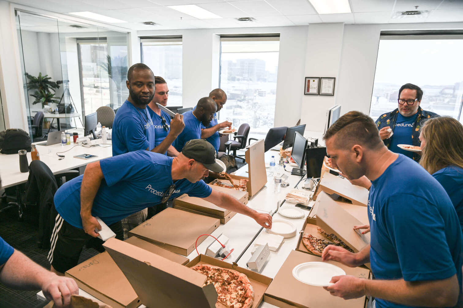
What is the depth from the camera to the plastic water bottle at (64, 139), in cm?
420.7
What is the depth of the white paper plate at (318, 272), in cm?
133.9
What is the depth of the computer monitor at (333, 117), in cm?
336.1
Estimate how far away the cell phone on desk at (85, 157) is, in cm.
371.3
